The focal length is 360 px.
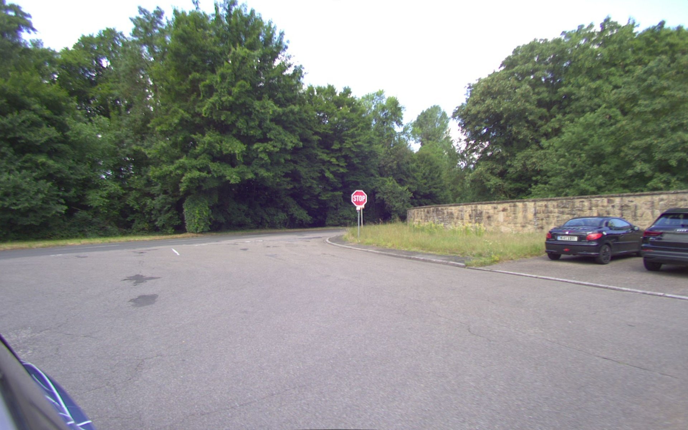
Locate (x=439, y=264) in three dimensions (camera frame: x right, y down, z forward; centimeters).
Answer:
(322, 158, 1146)

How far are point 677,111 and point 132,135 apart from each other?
41.7 metres

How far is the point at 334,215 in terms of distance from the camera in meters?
45.2

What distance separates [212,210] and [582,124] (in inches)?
1217

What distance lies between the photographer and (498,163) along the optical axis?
38811mm

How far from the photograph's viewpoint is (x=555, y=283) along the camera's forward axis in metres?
8.03

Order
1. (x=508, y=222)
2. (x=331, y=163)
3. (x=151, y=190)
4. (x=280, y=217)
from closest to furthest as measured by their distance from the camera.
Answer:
(x=508, y=222), (x=151, y=190), (x=280, y=217), (x=331, y=163)

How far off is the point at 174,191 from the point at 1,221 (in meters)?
10.9

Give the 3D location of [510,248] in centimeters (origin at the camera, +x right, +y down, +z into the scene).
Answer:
(613, 119, 1275)

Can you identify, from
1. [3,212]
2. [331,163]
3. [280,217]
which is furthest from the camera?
[331,163]

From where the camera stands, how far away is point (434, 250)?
47.3 feet

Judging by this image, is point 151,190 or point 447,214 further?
point 151,190

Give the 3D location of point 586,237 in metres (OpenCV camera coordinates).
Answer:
(6.99, 0.64, 10.10)

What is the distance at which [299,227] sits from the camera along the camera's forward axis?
4472cm

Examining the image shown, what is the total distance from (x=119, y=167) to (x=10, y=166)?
8.68m

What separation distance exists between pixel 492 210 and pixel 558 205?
390 cm

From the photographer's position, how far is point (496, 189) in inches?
1438

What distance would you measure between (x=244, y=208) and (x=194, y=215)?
15.2 ft

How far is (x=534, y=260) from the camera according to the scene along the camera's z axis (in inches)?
464

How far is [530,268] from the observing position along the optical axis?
33.0ft

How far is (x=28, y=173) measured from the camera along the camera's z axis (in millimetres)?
22493

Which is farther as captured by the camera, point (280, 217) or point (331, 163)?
point (331, 163)
